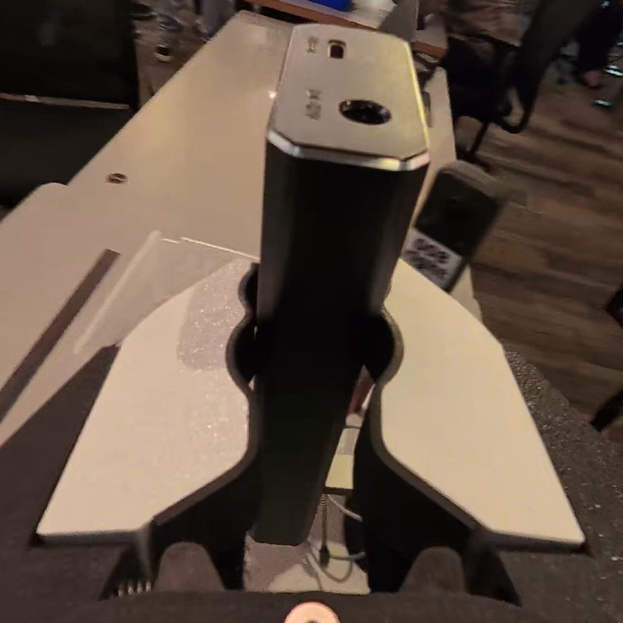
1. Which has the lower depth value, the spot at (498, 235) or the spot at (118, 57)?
The spot at (118, 57)
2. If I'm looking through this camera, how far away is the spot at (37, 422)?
3.1 in
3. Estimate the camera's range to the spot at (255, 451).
2.9 in
